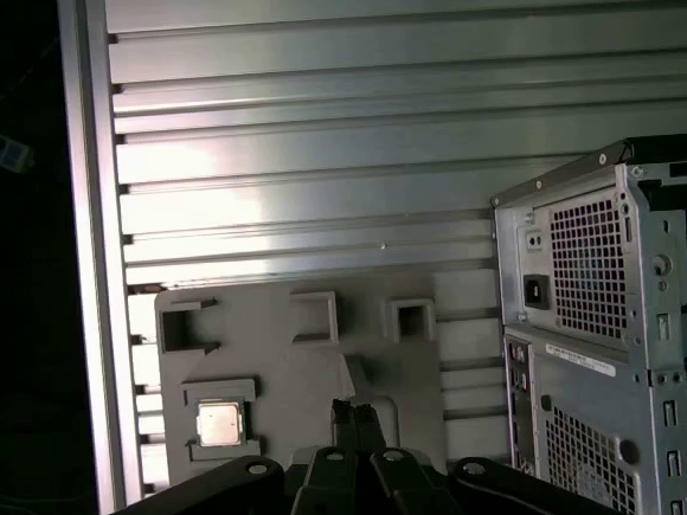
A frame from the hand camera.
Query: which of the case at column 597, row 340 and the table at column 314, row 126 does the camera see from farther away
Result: The table.
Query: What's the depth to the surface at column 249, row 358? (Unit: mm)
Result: 361 millimeters.
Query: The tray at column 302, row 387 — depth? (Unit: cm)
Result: 36.2 centimeters.
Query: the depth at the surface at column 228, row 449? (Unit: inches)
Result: 13.7 inches.
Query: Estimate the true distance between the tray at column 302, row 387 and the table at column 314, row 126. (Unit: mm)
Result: 206 millimeters.
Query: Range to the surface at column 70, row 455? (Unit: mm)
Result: 1171 millimeters.
